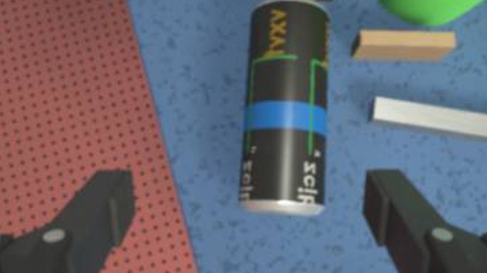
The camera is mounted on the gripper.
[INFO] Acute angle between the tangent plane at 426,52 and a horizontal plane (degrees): 89
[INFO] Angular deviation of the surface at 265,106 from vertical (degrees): 59
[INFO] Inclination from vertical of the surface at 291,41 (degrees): 89
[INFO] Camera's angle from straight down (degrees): 12
